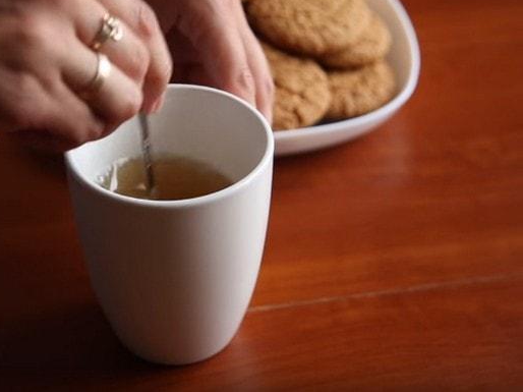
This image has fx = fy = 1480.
distance from camera to the metal spoon at [147, 154]? Round it. Tell me briefly. -> About 64 centimetres.
distance from camera to the mug rim at [192, 200]? Round it. Tell me briefly. -> About 56 centimetres.
distance from camera to the spot at [181, 180]? Round it. Tell me briefly. -> About 64 centimetres.
distance from camera to the spot at [298, 291]? Round it. Tell me briefly. -> About 65 centimetres.
distance from camera to the white ceramic mug at [181, 239]? Round it. Tell me briefly. -> About 57 centimetres.
distance from camera to the spot at [208, 123]? Round it. Tell me briefly. -> About 64 centimetres.
